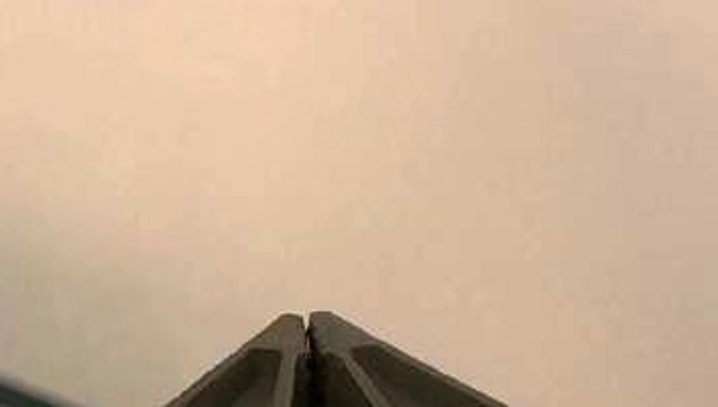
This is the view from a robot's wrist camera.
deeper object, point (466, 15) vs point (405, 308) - Point (466, 15).
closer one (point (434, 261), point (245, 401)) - Point (245, 401).
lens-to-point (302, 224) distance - 17.4 inches.
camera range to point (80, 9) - 19.3 inches.
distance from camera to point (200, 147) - 17.9 inches.
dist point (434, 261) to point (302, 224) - 2.7 inches.
